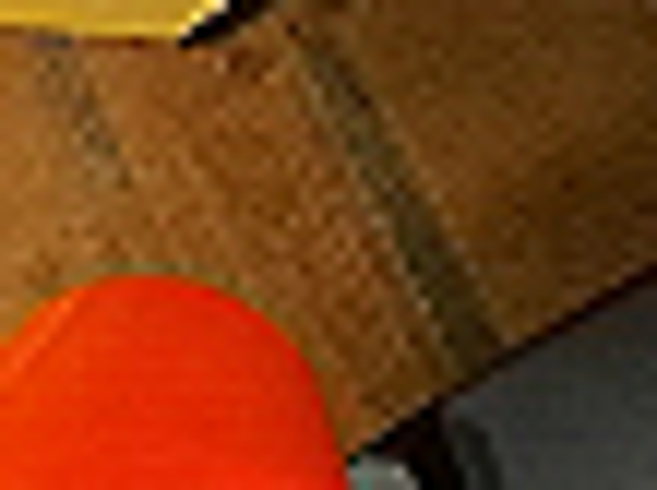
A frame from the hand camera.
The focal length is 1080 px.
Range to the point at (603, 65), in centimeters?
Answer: Roughly 84.2 cm
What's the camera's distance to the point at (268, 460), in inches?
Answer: Roughly 5.3 in
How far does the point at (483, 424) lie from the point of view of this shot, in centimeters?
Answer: Roughly 66.1 cm
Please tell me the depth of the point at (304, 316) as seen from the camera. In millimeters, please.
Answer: Roughly 1019 mm
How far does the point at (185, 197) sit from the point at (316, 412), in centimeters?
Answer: Roughly 92.2 cm
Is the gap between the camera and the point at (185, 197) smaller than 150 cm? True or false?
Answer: True
